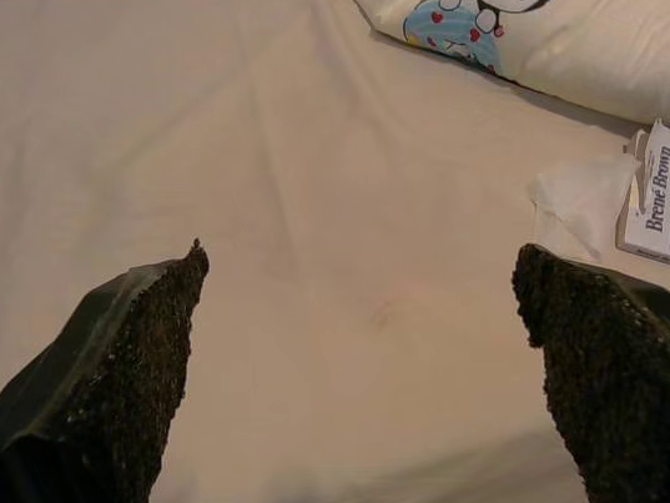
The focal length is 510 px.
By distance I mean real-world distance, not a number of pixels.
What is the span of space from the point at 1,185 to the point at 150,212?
0.172 metres

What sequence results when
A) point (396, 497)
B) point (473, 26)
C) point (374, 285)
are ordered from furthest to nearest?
point (473, 26)
point (374, 285)
point (396, 497)

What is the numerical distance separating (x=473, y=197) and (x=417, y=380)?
0.196 m

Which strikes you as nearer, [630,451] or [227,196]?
[630,451]

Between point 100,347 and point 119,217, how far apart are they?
468 mm

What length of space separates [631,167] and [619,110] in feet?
0.234

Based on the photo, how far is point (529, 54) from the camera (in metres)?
0.551

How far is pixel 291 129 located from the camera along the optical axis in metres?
0.569

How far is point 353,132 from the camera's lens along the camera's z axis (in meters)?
0.562

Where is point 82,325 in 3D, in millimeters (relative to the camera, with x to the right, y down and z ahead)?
(-35, 10, 69)

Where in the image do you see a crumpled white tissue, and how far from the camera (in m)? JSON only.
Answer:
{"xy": [585, 199], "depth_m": 0.491}

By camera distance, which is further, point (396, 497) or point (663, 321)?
point (396, 497)

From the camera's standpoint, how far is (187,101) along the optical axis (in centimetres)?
60.0

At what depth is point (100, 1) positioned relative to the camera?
2.481 ft

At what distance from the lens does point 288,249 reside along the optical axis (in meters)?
0.473

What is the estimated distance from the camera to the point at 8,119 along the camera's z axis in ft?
1.897

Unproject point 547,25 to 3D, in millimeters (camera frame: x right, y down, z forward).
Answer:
(222, -238, 533)

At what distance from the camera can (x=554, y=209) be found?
0.488m
